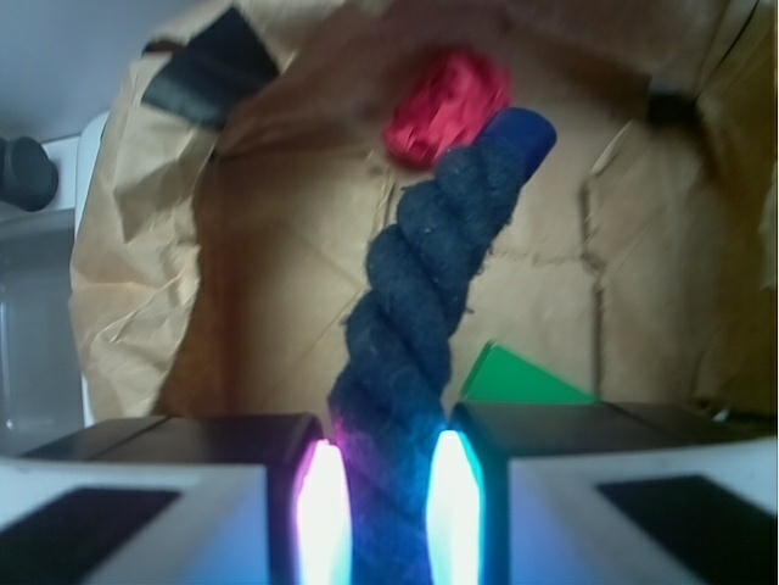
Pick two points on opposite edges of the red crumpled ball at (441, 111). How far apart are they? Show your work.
Actual size ≈ 6.3 cm
Opposite edges: (394, 159), (491, 62)
Size in pixels = sqrt((491 - 394)^2 + (159 - 62)^2) = 137 px
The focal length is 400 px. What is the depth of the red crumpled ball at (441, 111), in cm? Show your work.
Distance from the camera = focal length * actual size / size in pixels = 400 * 6.3 / 137 = 18.4 cm
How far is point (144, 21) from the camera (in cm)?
18.2
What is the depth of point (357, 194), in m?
0.210
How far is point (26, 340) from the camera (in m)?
0.307
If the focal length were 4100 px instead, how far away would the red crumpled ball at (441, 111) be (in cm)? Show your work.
Distance from the camera = focal length * actual size / size in pixels = 4100 * 6.3 / 137 = 188.5 cm
